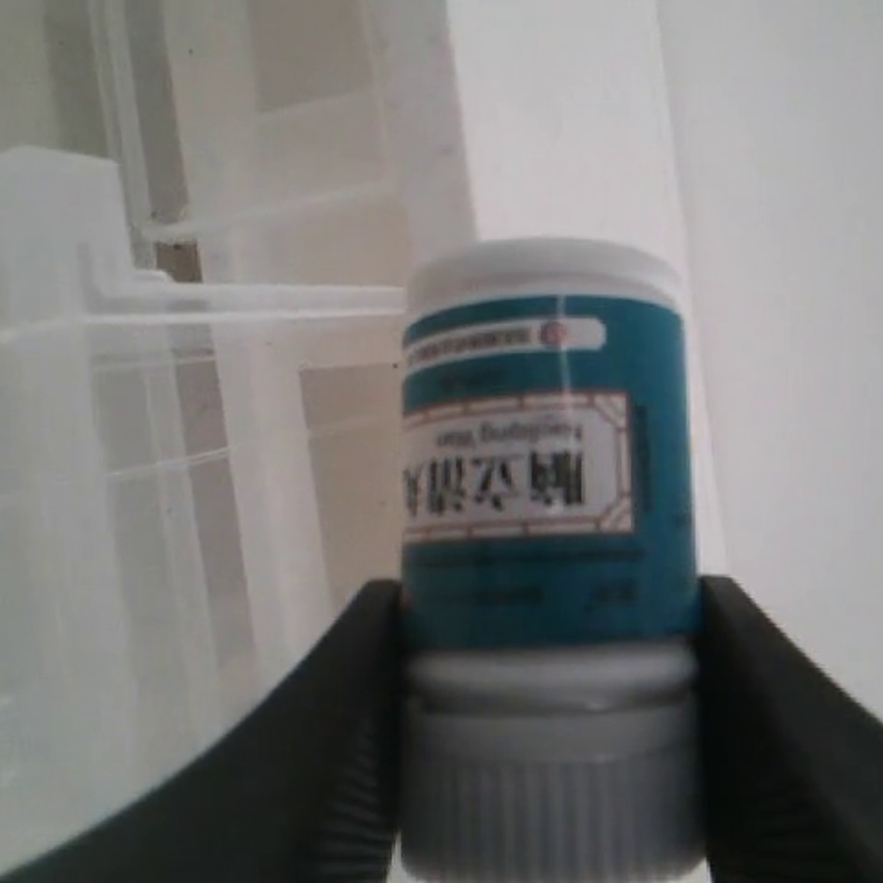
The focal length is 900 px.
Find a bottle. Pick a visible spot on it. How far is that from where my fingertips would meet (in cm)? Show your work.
Where the fingertips would meet: pixel (545, 645), depth ≈ 12.0 cm
Bottle: pixel (549, 561), depth ≈ 9.9 cm
Forward = object depth - fingertip depth = 9.9 - 12.0 = -2.1 cm
Right of the fingertips ≈ 0.1 cm
Down from the fingertips ≈ -1.5 cm
Total distance = √(forward² + right² + down²) = √((-2.1)² + 0.1² + (-1.5)²) = 2.6 cm
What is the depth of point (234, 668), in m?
0.239
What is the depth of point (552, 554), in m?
0.100
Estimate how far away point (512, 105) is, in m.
0.231
